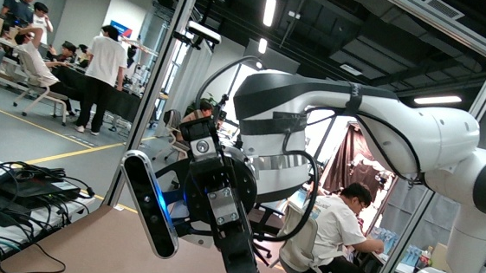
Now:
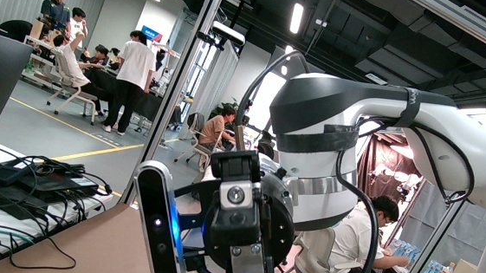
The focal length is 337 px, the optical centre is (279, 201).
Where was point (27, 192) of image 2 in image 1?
[9, 199]
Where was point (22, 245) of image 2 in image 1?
[8, 252]
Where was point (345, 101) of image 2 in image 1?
moved
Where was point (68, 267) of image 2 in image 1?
[57, 271]
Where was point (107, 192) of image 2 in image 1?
[90, 195]
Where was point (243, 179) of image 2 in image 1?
moved
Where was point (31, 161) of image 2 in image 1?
[9, 167]
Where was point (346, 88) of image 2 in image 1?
moved
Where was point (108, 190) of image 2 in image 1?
[91, 193]
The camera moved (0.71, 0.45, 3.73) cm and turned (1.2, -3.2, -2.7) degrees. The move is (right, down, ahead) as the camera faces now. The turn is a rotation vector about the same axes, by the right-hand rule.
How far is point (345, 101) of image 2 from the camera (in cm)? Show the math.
In image 1: it moved, so can't triangulate
Depth by eye ≈ 38.4 cm
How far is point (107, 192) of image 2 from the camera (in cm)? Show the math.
In image 1: (90, 195)
Lens distortion: small
Without the rotation = (90, 195) rotated by (-1.2, 3.2, 2.7) degrees = (114, 194)
Parallax in x = 114 - 107 = 7 px, too small to triangulate
Depth by eye ≈ 132.1 cm
